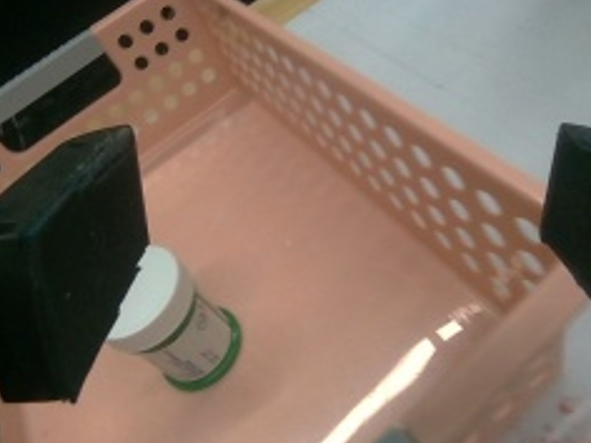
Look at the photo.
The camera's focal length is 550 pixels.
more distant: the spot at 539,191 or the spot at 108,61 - The spot at 108,61.
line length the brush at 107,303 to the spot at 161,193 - Can't see any brush.
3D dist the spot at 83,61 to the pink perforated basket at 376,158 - 191 millimeters.
